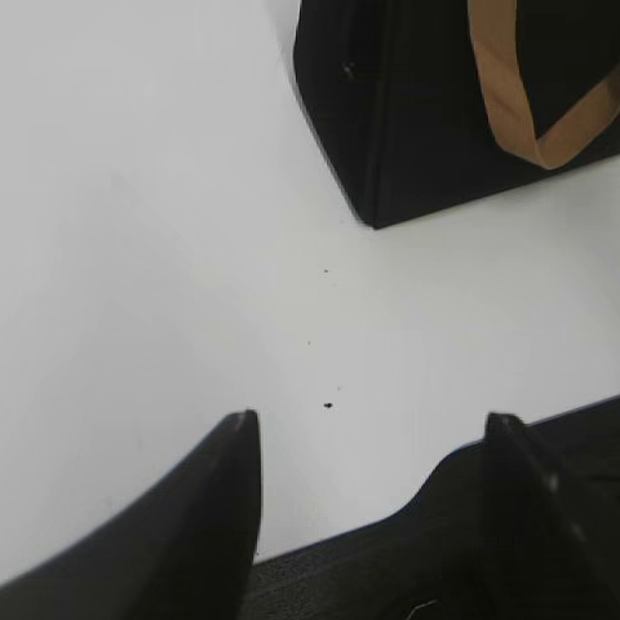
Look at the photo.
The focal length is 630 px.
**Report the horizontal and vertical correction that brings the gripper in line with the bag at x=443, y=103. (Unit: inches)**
1.7 in to the right and 1.7 in up in the end effector's frame.

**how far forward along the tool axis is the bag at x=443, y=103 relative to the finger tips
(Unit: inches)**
Around 11.1 in forward.

